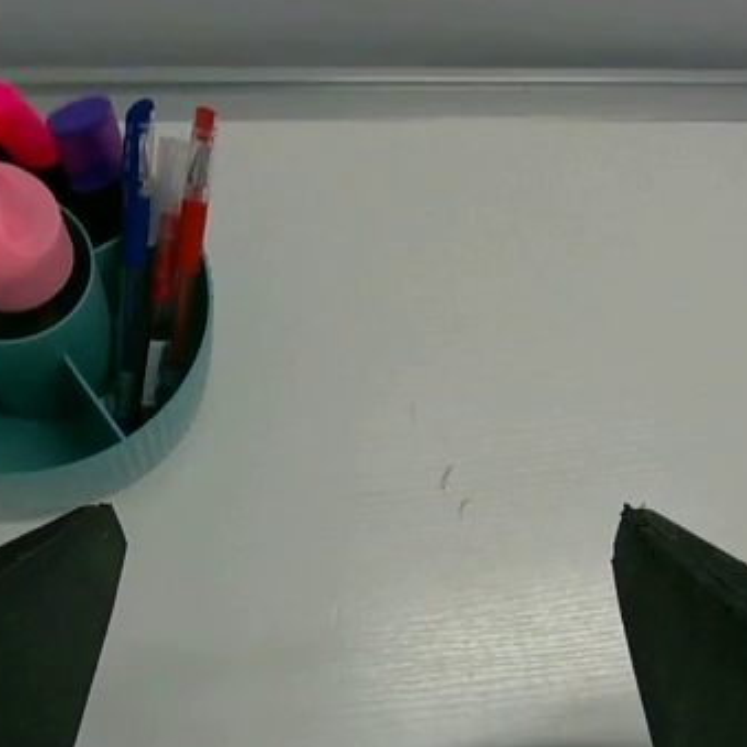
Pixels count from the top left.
Operator: am i left of the thin blue pen at <133, 331>
True or false?
Robot: False.
Operator: Please tell me the depth of the thin blue pen at <133, 331> as seen from the camera. [centimeters]
Robot: 36.4 centimeters.
